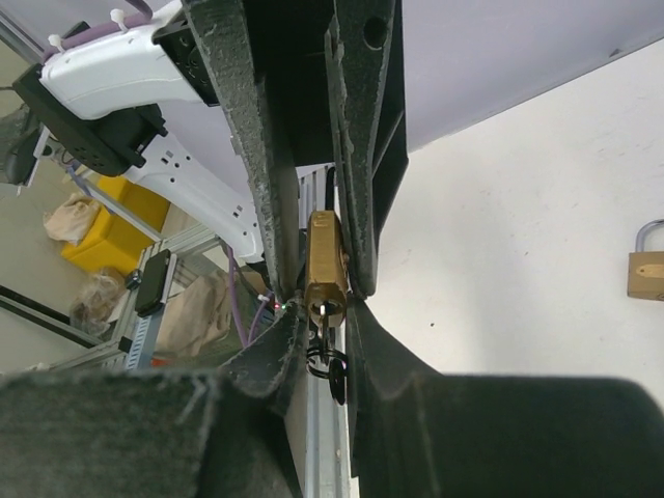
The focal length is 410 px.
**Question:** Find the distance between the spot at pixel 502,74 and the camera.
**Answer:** 0.723 m.

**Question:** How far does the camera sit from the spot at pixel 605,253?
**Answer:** 0.464 m.

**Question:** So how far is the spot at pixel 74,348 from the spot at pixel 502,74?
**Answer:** 2.717 m.

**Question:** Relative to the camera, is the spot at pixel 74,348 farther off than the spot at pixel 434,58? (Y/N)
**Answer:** Y.

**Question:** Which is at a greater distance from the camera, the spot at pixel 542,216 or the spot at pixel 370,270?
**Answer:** The spot at pixel 542,216.

